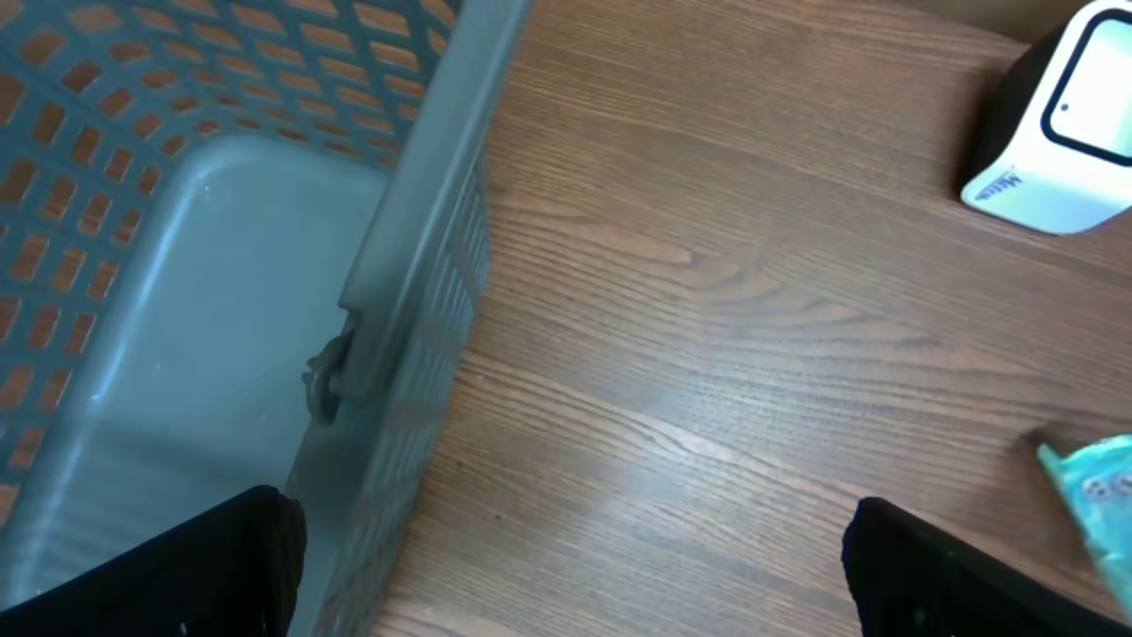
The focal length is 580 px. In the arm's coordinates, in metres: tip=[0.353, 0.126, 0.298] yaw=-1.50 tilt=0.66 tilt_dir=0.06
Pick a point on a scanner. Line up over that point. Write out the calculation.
Scanner: at (1062, 122)
Spot straight below the gripper: (561, 458)
Error right in the picture ≈ 0.313 m
Error up in the picture ≈ 0.212 m
Picture right, in the arm's axes = (cos(yaw), sin(yaw)) = (cos(-1.50), sin(-1.50)) = (0.071, -0.997)
Picture up, in the arm's axes = (-sin(yaw), cos(yaw)) = (0.997, 0.071)
Move = error right · picture right + error up · picture up = 0.313 · (0.071, -0.997) + 0.212 · (0.997, 0.071) = (0.234, -0.297) m
Target = tip + move = (0.353, 0.126) + (0.234, -0.297) = (0.587, -0.171) m
Length of the move = √(0.234² + (-0.297)²) = 0.378 m
Lined up already (within 0.02 m)? 0.378 ≥ 0.02, so no
